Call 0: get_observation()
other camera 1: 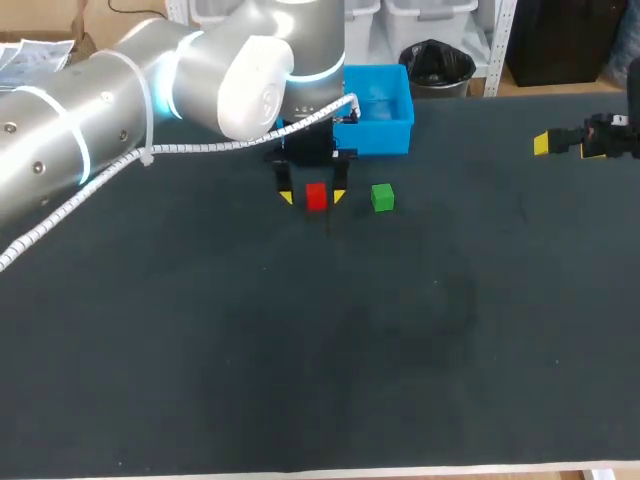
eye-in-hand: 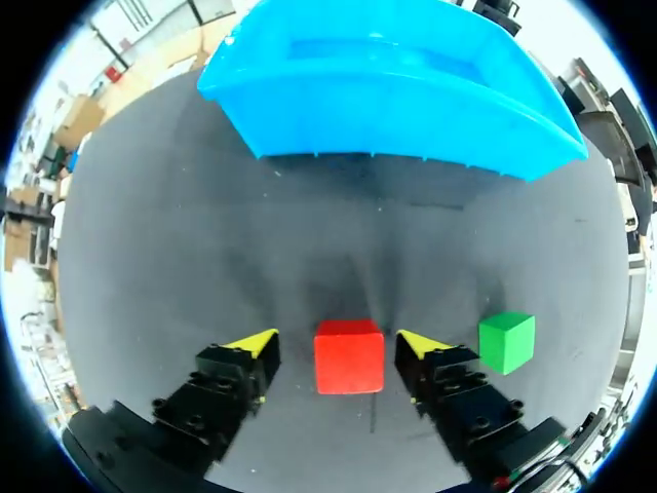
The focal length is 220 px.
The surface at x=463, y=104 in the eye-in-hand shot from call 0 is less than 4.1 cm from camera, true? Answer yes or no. No.
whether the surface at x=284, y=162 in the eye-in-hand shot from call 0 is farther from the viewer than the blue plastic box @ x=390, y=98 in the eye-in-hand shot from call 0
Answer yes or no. Yes.
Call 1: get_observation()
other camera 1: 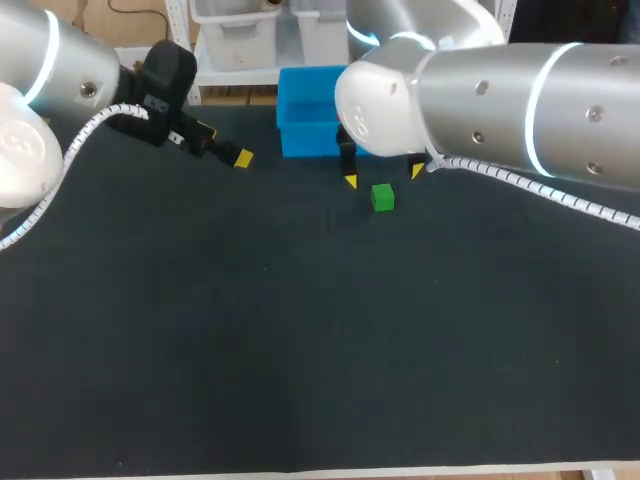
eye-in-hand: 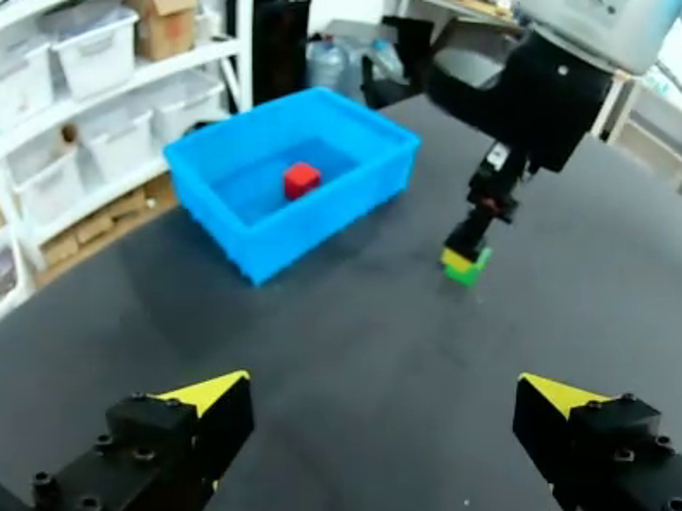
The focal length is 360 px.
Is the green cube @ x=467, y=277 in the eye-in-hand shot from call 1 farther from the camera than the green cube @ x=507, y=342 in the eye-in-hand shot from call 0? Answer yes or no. Yes.
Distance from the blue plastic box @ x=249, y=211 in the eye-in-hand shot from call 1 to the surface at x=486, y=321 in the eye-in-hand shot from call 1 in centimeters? 26.4
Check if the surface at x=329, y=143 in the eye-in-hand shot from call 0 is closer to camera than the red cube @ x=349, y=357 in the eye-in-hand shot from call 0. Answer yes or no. No.
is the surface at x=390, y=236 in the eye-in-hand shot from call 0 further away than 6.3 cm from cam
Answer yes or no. Yes.
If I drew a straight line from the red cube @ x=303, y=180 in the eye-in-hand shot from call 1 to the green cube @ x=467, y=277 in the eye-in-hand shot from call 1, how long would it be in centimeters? 19.2
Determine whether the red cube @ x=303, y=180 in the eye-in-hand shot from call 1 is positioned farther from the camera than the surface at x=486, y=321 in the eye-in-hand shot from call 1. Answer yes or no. Yes.
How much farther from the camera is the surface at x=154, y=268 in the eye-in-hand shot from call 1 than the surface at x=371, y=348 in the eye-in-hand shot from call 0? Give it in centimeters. 23.7
